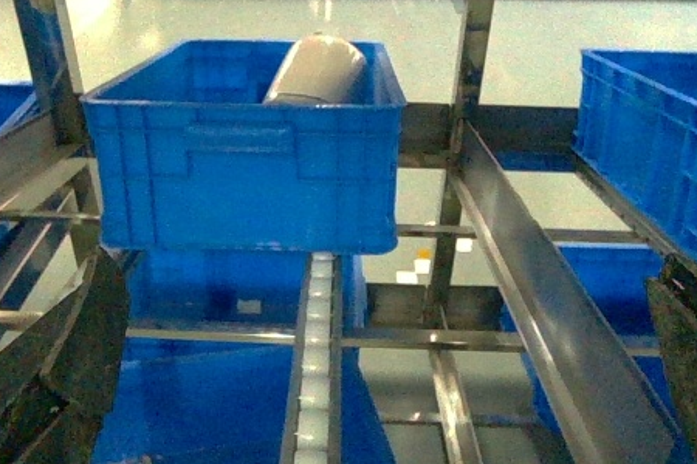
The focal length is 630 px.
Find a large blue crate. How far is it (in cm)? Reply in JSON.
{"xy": [208, 169], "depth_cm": 62.7}
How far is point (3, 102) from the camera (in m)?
1.087
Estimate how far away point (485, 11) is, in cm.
92.1
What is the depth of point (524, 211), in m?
0.650
